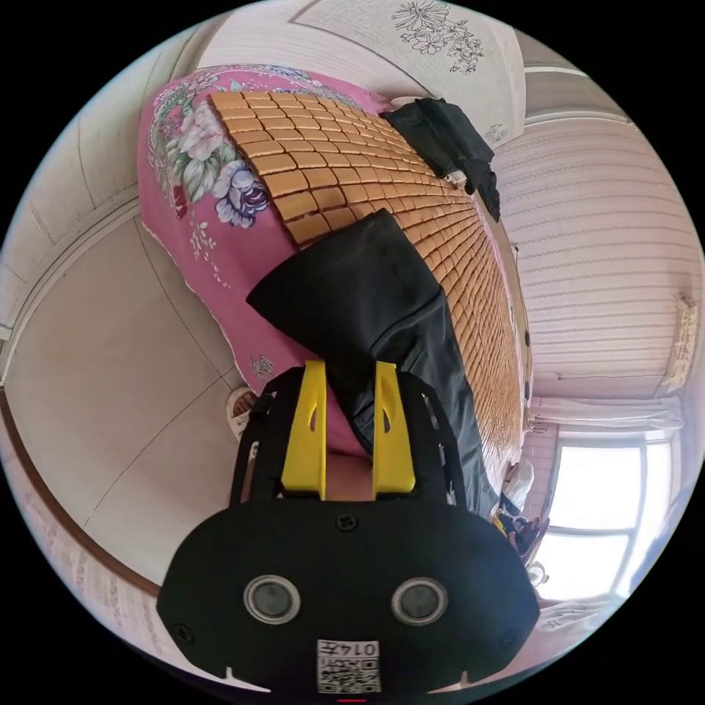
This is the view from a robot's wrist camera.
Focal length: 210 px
The spot at pixel [295, 477] is how far from the camera?
A: 0.10m B: 0.06m
B
How far is the spot at pixel [289, 454] from where the picture was taken?
A: 0.13m B: 0.25m C: 0.07m D: 0.49m
C
depth of the spot at pixel [458, 529]
Round it.
0.04m
Report the depth value at the spot at pixel [281, 467].
A: 0.06m B: 0.03m C: 0.10m D: 0.04m
A
Please report the distance between the lens and the spot at pixel [391, 460].
A: 0.10m B: 0.07m C: 0.15m
B
Can you tell how far the spot at pixel [382, 487] is from the camera? Round it.
0.06m
Find the distance between the spot at pixel [264, 493] and the camera.
A: 0.06m B: 0.09m C: 0.02m D: 0.03m
A
